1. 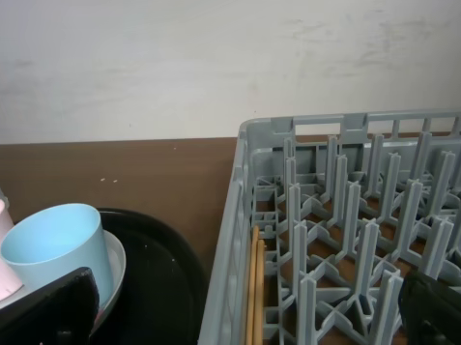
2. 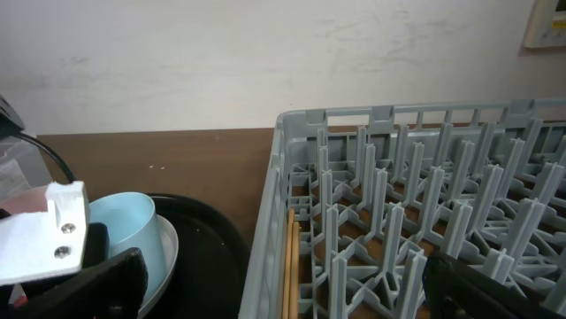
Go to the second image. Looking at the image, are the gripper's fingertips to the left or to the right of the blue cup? Right.
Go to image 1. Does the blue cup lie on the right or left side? Left.
